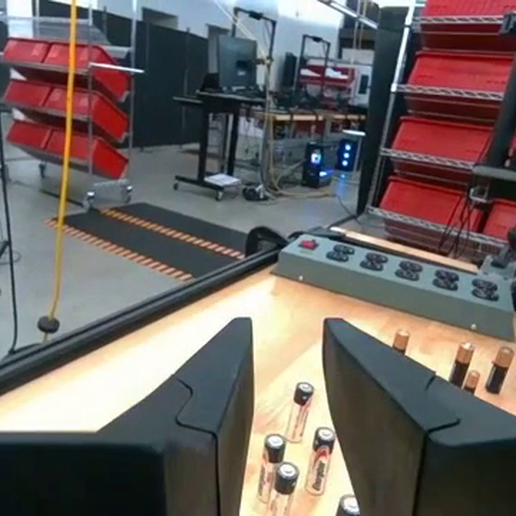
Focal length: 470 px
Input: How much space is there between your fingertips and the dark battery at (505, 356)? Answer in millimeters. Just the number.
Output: 446
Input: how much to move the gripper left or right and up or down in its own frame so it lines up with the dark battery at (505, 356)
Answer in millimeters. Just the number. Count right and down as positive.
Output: 250, 194
